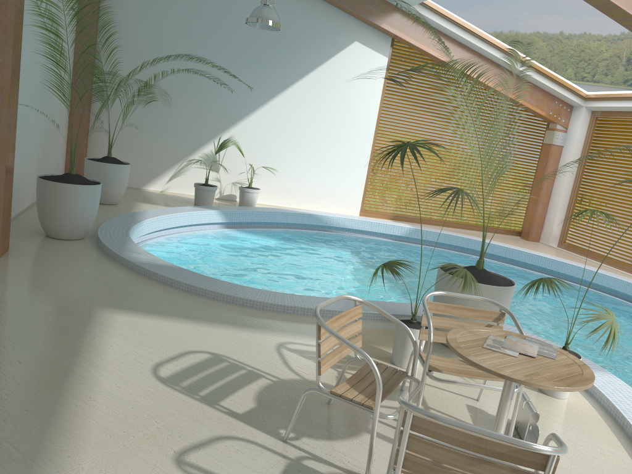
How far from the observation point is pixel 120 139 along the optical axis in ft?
32.9

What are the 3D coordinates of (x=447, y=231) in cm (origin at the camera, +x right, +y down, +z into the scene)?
(284, -13, 1178)

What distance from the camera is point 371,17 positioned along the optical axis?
10.4 metres

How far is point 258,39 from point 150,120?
251 centimetres

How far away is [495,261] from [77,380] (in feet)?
29.2

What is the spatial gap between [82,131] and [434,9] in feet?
22.2

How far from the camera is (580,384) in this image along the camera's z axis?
2435mm

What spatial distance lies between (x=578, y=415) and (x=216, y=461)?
2.61 m

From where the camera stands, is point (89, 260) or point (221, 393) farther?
point (89, 260)

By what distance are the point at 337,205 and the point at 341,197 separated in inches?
7.2

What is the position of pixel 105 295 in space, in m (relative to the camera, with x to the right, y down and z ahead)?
(-1.76, 0.49, 4.56)

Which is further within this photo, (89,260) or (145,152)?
(145,152)

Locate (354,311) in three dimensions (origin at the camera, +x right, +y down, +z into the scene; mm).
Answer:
(222, 431, 3143)

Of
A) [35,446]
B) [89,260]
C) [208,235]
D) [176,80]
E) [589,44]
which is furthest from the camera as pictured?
[589,44]

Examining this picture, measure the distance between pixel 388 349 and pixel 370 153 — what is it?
7.37 m

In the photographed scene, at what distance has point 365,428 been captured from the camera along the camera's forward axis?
3.17 m

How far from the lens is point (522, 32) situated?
1677 centimetres

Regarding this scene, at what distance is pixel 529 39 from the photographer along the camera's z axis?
1671cm

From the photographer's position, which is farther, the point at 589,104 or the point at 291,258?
the point at 589,104

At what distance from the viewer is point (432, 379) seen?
3.17 metres

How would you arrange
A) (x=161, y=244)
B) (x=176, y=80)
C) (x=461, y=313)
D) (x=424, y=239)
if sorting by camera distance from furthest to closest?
1. (x=424, y=239)
2. (x=176, y=80)
3. (x=161, y=244)
4. (x=461, y=313)

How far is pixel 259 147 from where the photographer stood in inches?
421

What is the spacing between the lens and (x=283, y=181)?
36.0 ft
